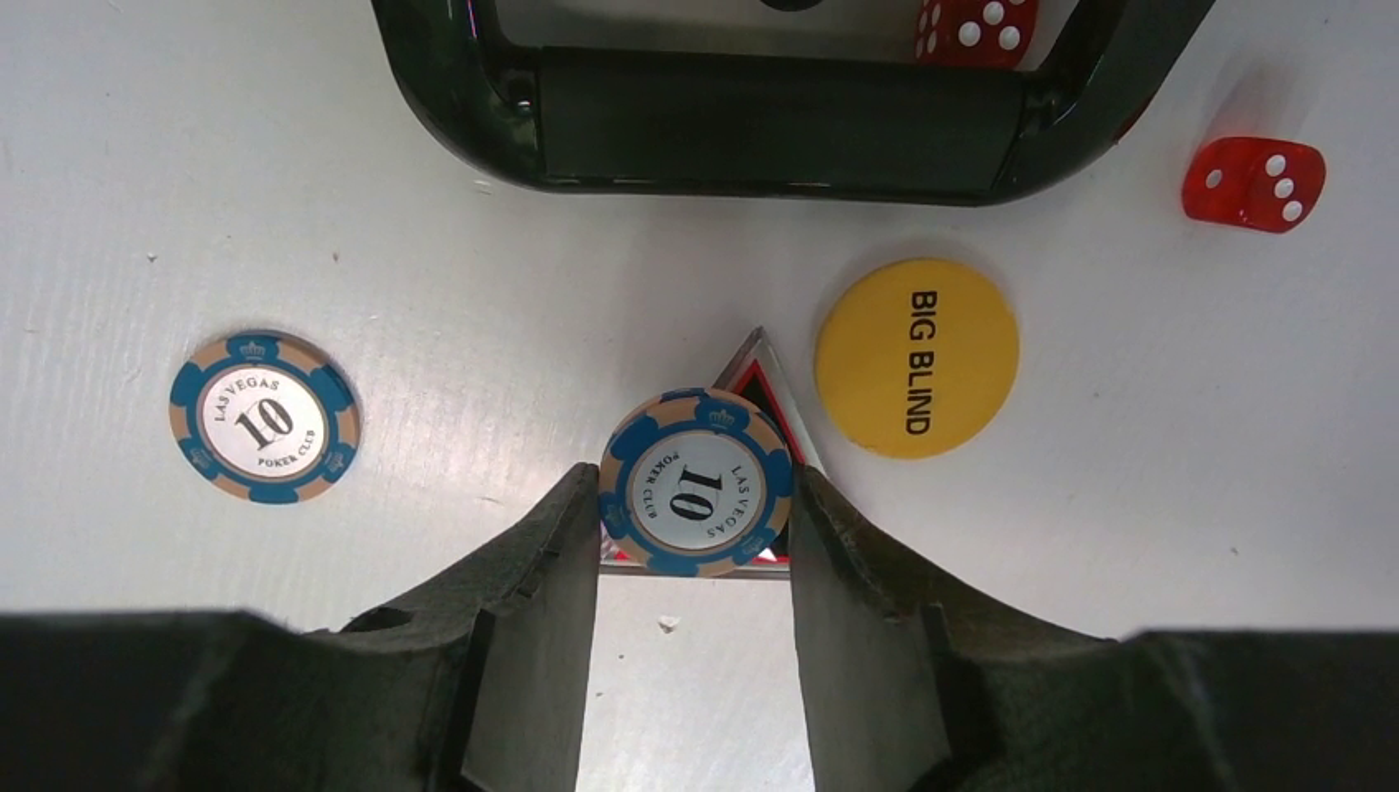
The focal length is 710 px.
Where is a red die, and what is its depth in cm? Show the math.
Location: (1256, 177)
Edges: (1246, 226), (1261, 140)
Apparent size = √((1261 - 1246)² + (226 - 140)²) = 87 px
Actual size ≈ 1.7 cm
Depth = focal length × actual size / apparent size = 710 × 1.7 / 87 = 13.9 cm
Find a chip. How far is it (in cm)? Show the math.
Location: (264, 413)
Edges: (170, 417), (358, 417)
Apparent size = 358 - 170 = 188 px
Actual size ≈ 4.1 cm
Depth = focal length × actual size / apparent size = 710 × 4.1 / 188 = 15.5 cm
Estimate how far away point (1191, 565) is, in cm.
19.2
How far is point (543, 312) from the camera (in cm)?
15.8
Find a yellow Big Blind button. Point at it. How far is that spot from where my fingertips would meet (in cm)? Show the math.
Where the fingertips would meet: at (698, 477), depth ≈ 14.9 cm
Yellow Big Blind button: at (919, 339), depth ≈ 16.2 cm
Forward = object depth - fingertip depth = 16.2 - 14.9 = 1.3 cm
Right of the fingertips ≈ 5.0 cm
Down from the fingertips ≈ -3.0 cm
Distance = √(forward² + right² + down²) = √(1.3² + 5.0² + (-3.0)²) = 6.0 cm
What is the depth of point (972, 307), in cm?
16.1
